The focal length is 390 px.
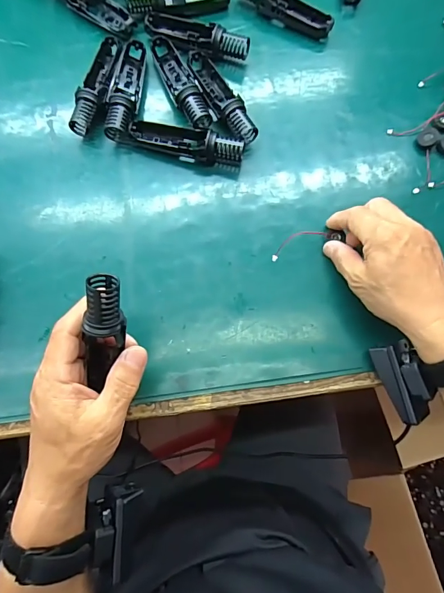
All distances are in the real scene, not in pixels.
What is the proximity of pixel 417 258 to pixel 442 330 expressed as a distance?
60mm

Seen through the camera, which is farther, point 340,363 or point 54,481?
point 340,363

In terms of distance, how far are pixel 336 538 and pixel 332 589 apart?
163 millimetres

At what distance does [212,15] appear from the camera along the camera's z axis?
1.566ft

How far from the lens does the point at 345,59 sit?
46.4cm

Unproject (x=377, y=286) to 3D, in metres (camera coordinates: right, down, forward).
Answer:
(0.130, -0.008, 0.325)

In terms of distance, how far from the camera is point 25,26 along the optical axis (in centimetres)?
46.5

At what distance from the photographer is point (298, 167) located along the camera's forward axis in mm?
425

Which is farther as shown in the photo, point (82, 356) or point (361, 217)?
point (361, 217)

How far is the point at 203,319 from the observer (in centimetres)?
37.8

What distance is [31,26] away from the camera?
1.522ft

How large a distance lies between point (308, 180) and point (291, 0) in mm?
228

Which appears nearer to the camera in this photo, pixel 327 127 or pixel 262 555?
pixel 262 555

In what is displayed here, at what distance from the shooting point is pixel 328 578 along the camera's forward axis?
32.4 centimetres

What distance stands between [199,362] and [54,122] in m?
0.309

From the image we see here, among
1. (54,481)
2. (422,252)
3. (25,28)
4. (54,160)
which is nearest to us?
(54,481)

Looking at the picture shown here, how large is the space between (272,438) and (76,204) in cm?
43.0

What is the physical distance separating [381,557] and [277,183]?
2.474 feet

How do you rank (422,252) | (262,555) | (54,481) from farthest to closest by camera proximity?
(262,555), (422,252), (54,481)

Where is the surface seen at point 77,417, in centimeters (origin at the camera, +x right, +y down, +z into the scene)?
(-10.3, 8.6, 27.8)

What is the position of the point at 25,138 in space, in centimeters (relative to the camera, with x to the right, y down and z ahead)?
(-21.3, -17.0, 42.1)

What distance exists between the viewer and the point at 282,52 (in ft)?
1.520

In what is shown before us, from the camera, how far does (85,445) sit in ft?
0.900
